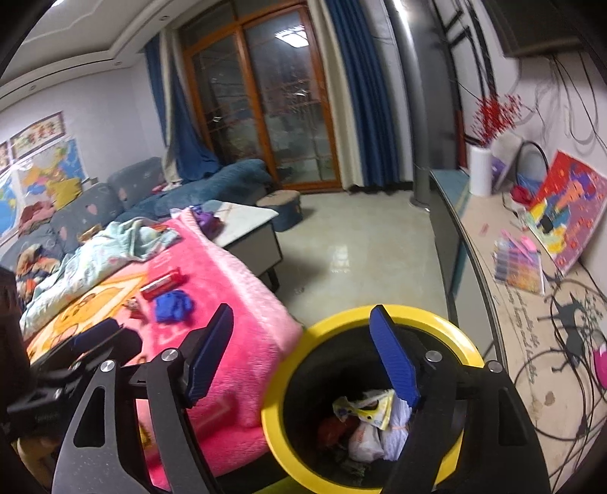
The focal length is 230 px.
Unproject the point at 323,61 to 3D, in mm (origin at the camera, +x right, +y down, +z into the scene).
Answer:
(186, -1586, 1493)

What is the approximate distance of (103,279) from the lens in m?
0.507

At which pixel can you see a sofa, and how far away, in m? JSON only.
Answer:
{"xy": [114, 198], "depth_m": 2.103}

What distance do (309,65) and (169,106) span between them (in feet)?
5.373

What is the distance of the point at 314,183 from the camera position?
8.076 ft

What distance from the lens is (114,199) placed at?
2.112m

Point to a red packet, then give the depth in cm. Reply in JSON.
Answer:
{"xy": [161, 282], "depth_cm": 38.2}

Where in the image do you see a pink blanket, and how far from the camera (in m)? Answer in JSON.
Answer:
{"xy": [243, 304], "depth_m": 0.320}

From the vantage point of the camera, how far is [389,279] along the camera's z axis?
3.669 feet

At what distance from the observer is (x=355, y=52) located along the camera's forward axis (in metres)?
1.332

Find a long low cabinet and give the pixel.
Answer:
(531, 322)

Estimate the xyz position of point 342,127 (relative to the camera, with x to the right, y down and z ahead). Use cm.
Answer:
(35.5, -105.5, 180.2)

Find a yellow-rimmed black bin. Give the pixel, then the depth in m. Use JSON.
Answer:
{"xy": [287, 365], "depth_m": 0.283}

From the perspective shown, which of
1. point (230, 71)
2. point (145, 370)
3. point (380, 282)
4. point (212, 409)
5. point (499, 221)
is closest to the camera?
point (145, 370)

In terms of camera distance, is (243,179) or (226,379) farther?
(243,179)

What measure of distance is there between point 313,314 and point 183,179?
2.166 metres

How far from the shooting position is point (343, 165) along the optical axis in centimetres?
200.5

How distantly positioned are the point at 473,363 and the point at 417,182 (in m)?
1.706

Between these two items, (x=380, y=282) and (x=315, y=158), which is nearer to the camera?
(x=380, y=282)

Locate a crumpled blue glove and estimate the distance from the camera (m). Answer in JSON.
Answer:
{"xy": [173, 305], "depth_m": 0.316}

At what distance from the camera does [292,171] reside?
2.614 m

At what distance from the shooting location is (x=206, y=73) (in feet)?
6.824

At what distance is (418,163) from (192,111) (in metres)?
2.616
